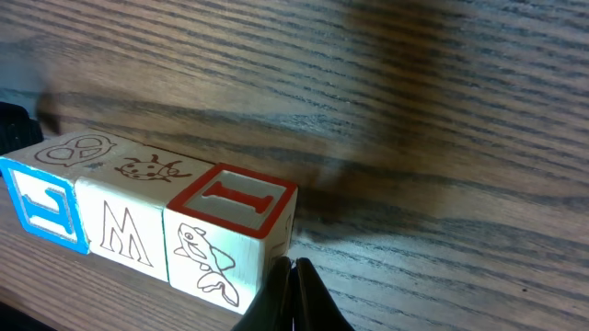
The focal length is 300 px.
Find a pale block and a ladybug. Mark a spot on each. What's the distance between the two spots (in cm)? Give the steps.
Pale block: at (227, 216), depth ≈ 8.1 cm
Ladybug: at (140, 170), depth ≈ 9.5 cm
Offset across the image ≈ 3.3 cm
Depth offset = 9.5 - 8.1 = 1.4 cm
Distance = √(offset across the image² + depth offset²) = √(3.3² + 1.4²) = 3.6 cm
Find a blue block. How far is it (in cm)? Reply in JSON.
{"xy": [41, 192], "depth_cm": 9.2}
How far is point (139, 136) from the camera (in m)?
0.111
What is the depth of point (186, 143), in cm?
10.5
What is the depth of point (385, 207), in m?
0.092
